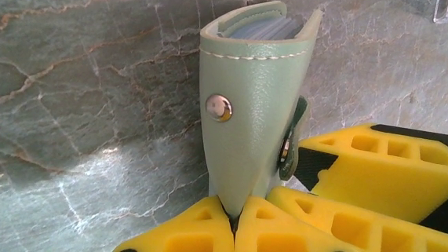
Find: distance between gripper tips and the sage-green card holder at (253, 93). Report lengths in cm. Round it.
4 centimetres

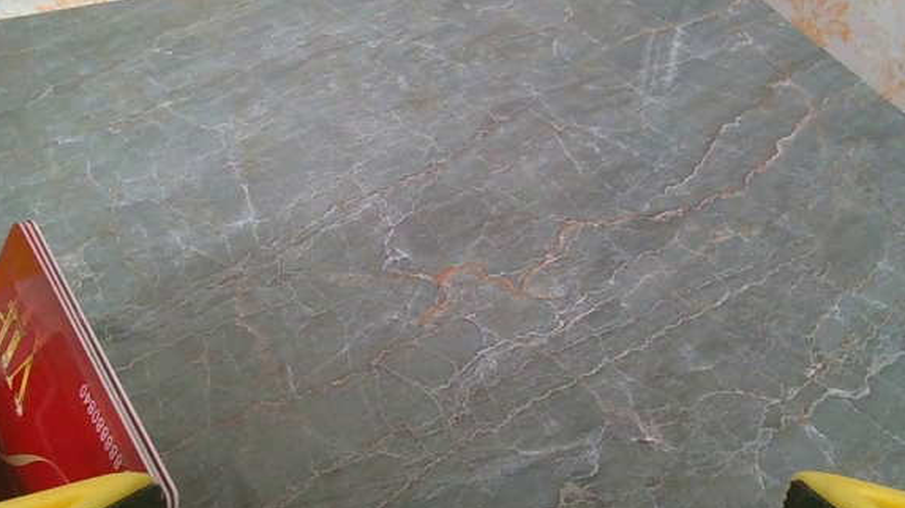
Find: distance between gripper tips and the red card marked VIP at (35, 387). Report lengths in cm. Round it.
9 centimetres

